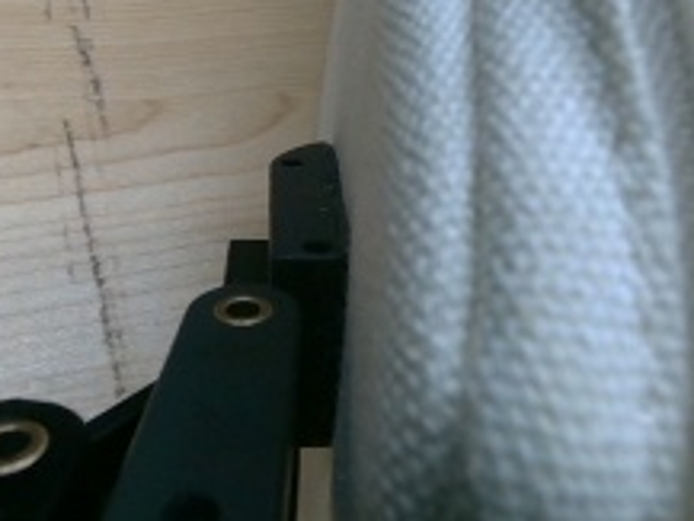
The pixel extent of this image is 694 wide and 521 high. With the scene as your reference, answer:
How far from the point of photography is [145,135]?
15.2 centimetres

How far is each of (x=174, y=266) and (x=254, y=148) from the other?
0.04 meters

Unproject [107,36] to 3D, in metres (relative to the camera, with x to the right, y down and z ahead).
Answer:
(-0.059, -0.055, 0.163)

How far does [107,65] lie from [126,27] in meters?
0.01

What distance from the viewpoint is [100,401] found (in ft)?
0.39

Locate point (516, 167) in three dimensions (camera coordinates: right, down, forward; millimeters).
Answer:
(16, -9, 66)

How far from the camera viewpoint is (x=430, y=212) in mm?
68

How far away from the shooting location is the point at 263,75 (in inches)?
6.86

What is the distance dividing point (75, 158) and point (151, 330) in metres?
0.04

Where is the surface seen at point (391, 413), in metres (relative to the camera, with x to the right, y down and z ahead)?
(0.004, 0.014, 0.066)

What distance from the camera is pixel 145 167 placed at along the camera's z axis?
0.15m

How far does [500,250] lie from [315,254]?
0.099ft

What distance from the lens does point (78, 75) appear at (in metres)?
0.15

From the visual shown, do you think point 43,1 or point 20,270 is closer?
point 20,270

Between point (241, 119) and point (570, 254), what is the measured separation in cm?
11.5

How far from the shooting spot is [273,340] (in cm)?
7.6

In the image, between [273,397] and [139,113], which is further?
[139,113]

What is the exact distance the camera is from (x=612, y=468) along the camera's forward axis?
58 millimetres

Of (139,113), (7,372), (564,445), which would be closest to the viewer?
(564,445)

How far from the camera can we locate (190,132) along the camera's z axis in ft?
0.52

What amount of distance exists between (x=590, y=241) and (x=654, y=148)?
0.01 metres

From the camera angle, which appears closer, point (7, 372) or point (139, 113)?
point (7, 372)

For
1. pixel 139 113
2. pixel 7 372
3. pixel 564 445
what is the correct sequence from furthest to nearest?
1. pixel 139 113
2. pixel 7 372
3. pixel 564 445
